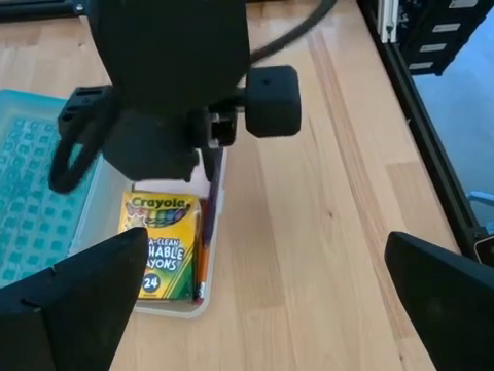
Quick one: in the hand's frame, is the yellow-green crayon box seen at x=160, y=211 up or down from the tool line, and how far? For the arm to point straight at the yellow-green crayon box seen at x=160, y=211, its up/down shift in the end effector's frame is 6.9 cm down.
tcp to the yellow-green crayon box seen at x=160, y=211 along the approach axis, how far Still 18.6 cm.
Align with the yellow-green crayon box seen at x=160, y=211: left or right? It's left for the yellow-green crayon box seen at x=160, y=211.
